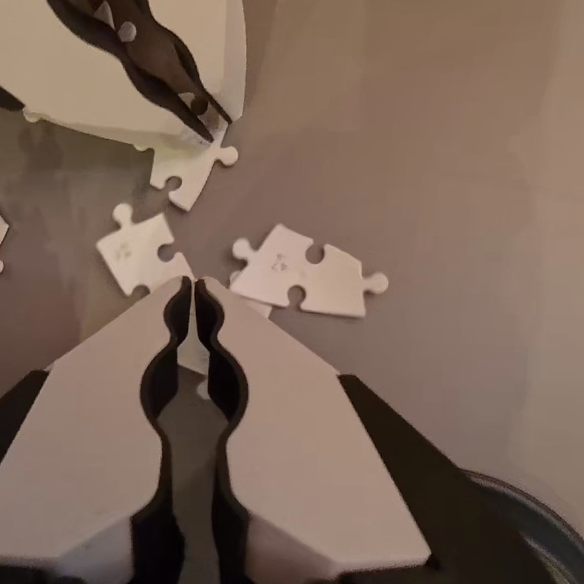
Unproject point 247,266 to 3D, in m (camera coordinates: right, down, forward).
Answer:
(-0.015, -0.007, 0.154)

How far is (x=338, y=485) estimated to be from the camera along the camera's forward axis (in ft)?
0.243

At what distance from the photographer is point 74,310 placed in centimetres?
15.4

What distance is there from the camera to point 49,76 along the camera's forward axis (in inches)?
4.41

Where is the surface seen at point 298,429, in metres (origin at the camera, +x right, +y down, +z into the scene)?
(0.000, 0.024, 0.083)

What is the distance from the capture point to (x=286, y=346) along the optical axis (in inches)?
4.10

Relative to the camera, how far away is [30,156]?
160mm

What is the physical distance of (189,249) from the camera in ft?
0.514

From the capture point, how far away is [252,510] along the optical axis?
0.222 ft

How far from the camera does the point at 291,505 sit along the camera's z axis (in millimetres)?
70

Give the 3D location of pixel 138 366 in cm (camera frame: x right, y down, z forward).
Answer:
(-3.1, 1.5, 9.2)

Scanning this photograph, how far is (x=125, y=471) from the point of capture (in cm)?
7.0
